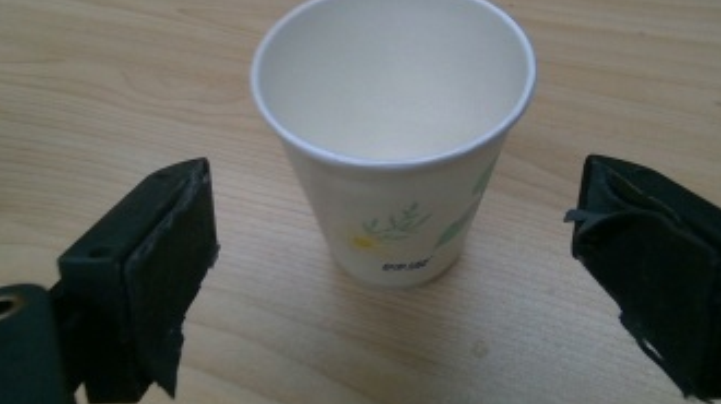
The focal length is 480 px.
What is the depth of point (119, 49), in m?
0.277
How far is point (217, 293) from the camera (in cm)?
17.1
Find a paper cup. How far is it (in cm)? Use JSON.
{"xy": [394, 121], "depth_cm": 16.6}
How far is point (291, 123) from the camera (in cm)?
14.0
